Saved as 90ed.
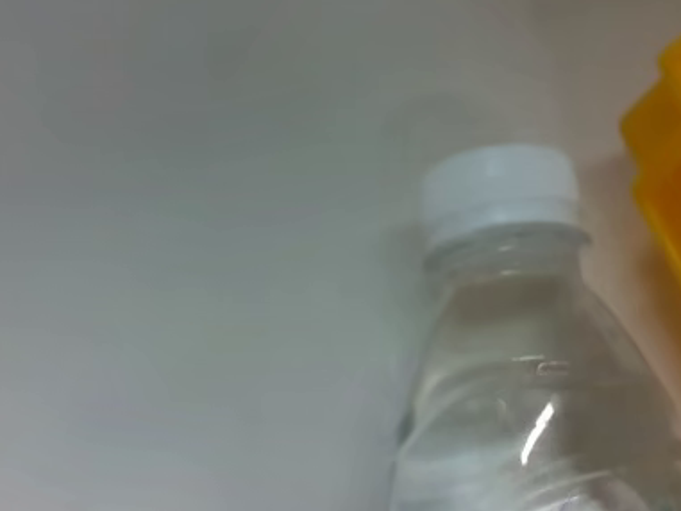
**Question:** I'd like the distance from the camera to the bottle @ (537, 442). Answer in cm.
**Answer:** 18.7

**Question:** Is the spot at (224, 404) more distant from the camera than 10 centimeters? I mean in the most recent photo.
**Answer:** Yes

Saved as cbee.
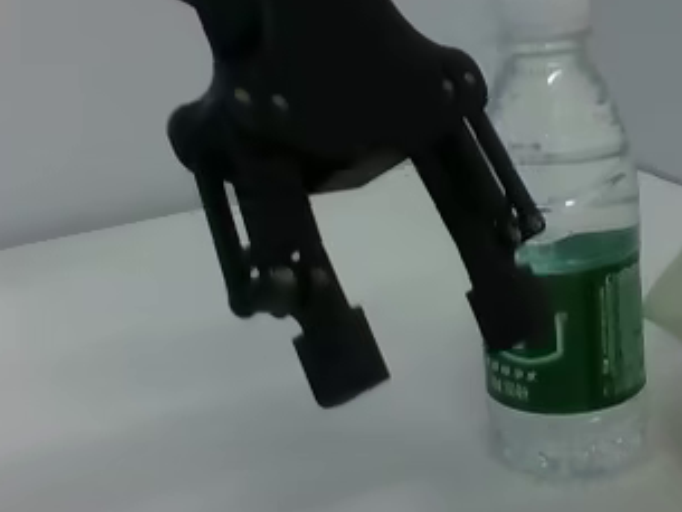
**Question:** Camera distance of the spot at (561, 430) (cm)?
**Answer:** 47.6

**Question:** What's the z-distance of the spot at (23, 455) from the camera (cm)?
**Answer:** 56.0

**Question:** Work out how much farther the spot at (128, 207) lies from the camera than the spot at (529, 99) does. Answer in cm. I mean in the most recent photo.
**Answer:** 42.9

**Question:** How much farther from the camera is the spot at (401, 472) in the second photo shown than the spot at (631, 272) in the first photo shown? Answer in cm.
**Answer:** 25.3

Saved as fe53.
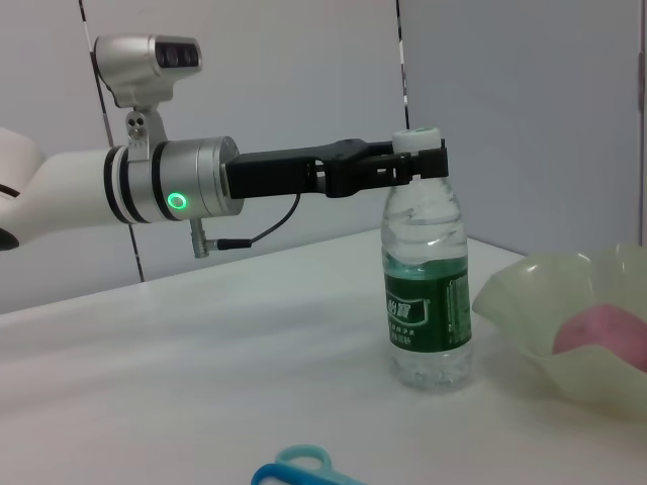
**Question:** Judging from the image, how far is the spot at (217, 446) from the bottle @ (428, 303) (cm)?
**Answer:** 16.2

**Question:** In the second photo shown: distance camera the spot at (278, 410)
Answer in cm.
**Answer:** 57.3

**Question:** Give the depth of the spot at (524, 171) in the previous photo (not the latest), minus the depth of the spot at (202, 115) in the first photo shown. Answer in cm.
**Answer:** 20.8

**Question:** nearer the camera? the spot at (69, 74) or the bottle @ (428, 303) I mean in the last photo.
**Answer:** bottle @ (428, 303)

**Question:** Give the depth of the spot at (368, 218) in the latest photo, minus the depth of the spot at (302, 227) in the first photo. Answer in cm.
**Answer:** 64.8

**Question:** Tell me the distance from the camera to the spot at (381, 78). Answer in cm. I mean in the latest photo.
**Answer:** 84.4

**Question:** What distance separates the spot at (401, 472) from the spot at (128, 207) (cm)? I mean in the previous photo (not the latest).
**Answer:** 42.3

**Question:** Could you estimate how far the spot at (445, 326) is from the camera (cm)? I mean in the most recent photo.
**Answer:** 40.7

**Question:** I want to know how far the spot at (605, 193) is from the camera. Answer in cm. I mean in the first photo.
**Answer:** 25.9

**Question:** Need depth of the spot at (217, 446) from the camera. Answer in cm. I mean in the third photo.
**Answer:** 38.8

